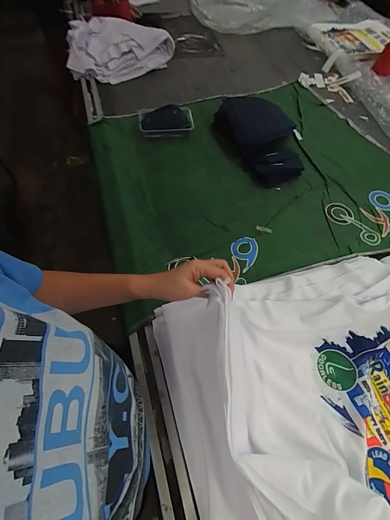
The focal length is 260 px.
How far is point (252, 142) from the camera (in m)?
0.79
